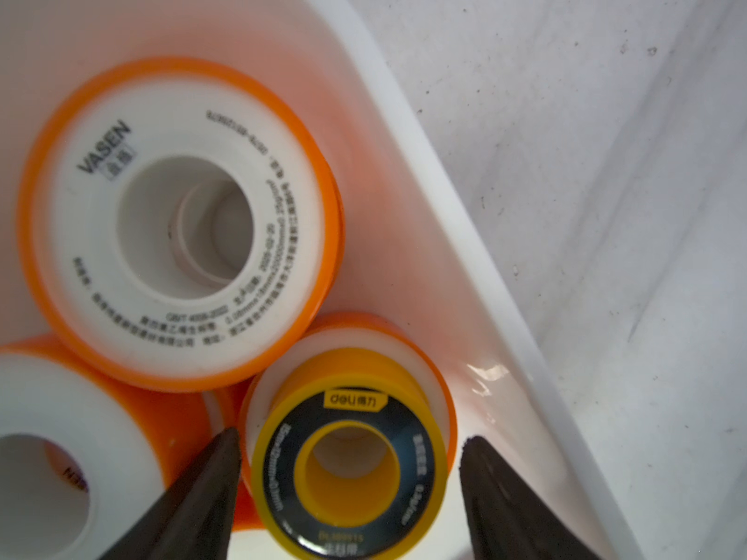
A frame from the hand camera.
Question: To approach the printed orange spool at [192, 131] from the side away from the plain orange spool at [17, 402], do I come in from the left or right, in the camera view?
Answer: Right.

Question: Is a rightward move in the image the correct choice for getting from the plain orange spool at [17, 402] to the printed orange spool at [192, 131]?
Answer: Yes.

